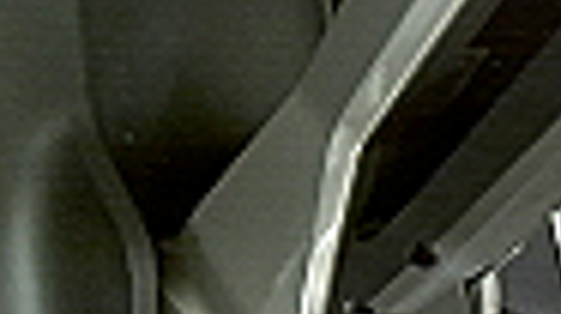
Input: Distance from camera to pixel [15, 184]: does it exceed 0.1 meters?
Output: Yes
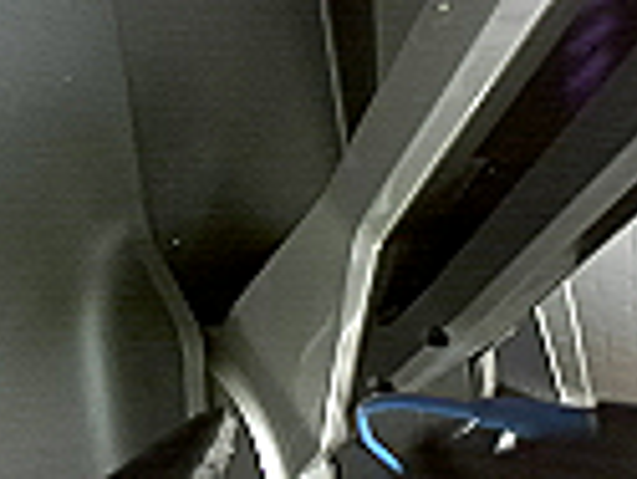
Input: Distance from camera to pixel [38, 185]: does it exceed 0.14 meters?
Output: Yes
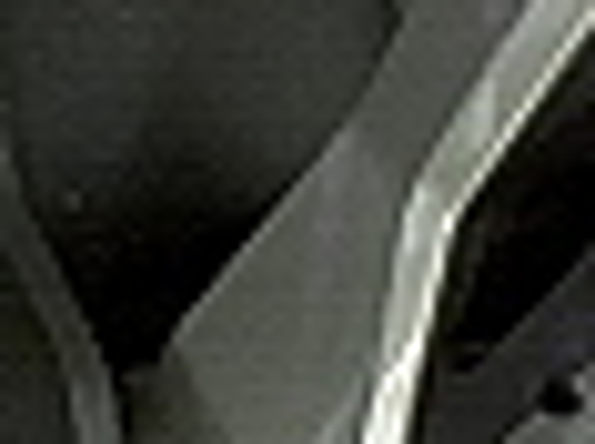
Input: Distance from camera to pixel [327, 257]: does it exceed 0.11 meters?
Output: Yes
